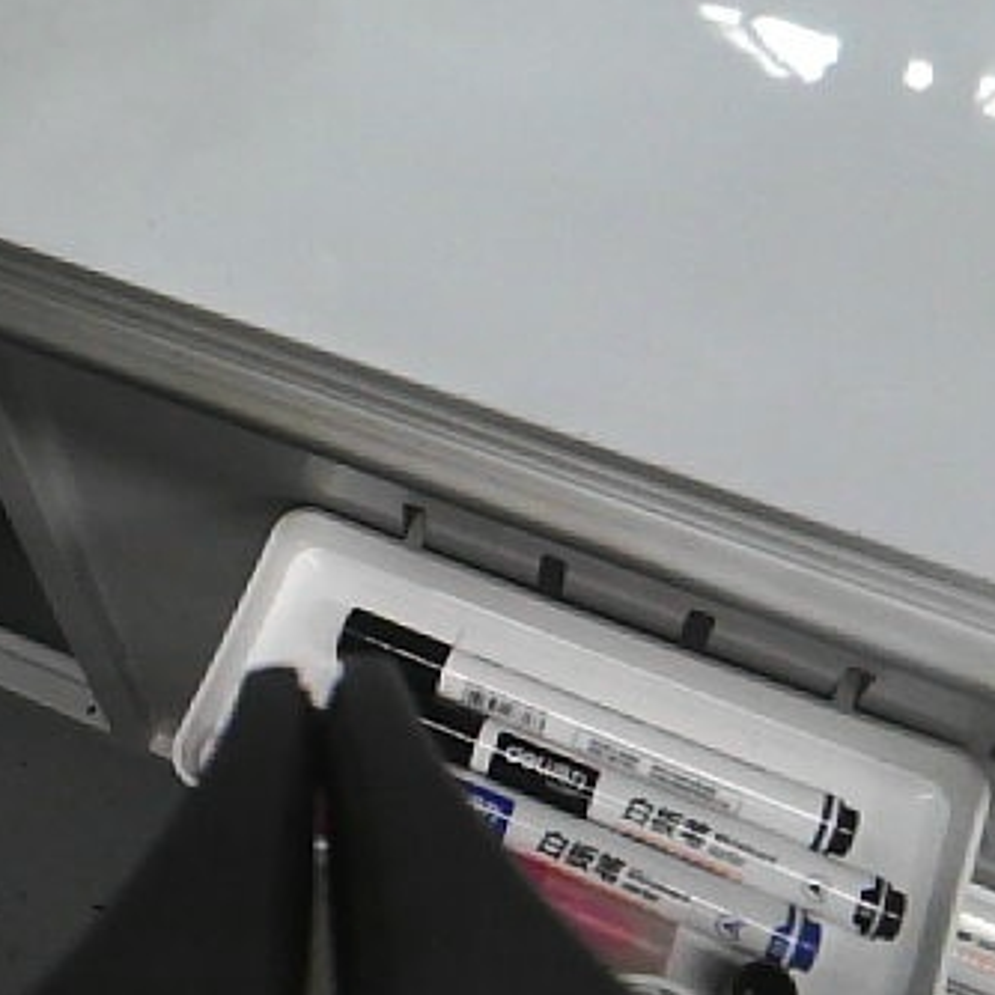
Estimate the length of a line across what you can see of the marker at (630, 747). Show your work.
True size: about 14.2 cm
Edge pixels: (343, 634), (853, 835)
Size in pixels = sqrt((853 - 343)^2 + (835 - 634)^2) = 548 px
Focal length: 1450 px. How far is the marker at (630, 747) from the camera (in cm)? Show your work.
Distance = focal length * true size / size in pixels = 1450 * 14.2 / 548 = 37.6 cm
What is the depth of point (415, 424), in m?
0.28
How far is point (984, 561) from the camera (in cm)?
24.5
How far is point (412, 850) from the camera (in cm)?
8.5
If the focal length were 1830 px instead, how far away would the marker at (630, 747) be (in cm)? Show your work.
Distance = focal length * true size / size in pixels = 1830 * 14.2 / 548 = 47.4 cm
